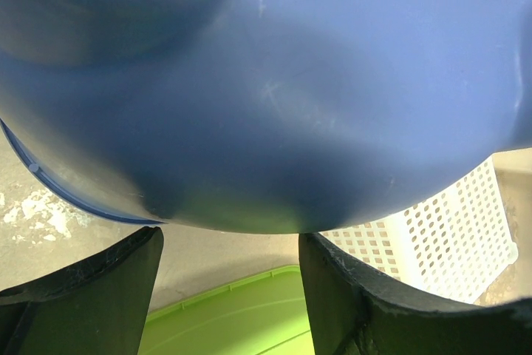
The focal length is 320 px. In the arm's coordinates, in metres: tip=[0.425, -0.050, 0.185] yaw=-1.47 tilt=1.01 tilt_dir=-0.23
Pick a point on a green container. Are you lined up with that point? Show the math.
Green container: at (246, 318)
Going straight down, the gripper lands at: (154, 219)
Offset right in the image: about 0.072 m
Offset up in the image: about -0.086 m
Image right, in the arm's axes = (cos(yaw), sin(yaw)) = (cos(-1.47), sin(-1.47)) = (0.101, -0.995)
Image up, in the arm's axes = (-sin(yaw), cos(yaw)) = (0.995, 0.101)
Move = offset right * image right + offset up * image up = 0.072 * (0.101, -0.995) + (-0.086) * (0.995, 0.101) = (-0.078, -0.080) m
New position = tip + move = (0.425, -0.050) + (-0.078, -0.080) = (0.347, -0.130) m
Length of the move = sqrt((-0.078)^2 + (-0.080)^2) = 0.112 m
Lined up (within 0.02 m)? 0.112 >= 0.02, so no
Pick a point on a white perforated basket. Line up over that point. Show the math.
White perforated basket: at (442, 245)
Going straight down, the gripper lands at: (154, 219)
Offset right in the image: about 0.281 m
Offset up in the image: about -0.027 m
Image right, in the arm's axes = (cos(yaw), sin(yaw)) = (cos(-1.47), sin(-1.47)) = (0.101, -0.995)
Image up, in the arm's axes = (-sin(yaw), cos(yaw)) = (0.995, 0.101)
Move = offset right * image right + offset up * image up = 0.281 * (0.101, -0.995) + (-0.027) * (0.995, 0.101) = (0.002, -0.282) m
New position = tip + move = (0.425, -0.050) + (0.002, -0.282) = (0.427, -0.332) m
Length of the move = sqrt(0.002^2 + (-0.282)^2) = 0.282 m
Lined up already (within 0.02 m)? 0.282 >= 0.02, so no
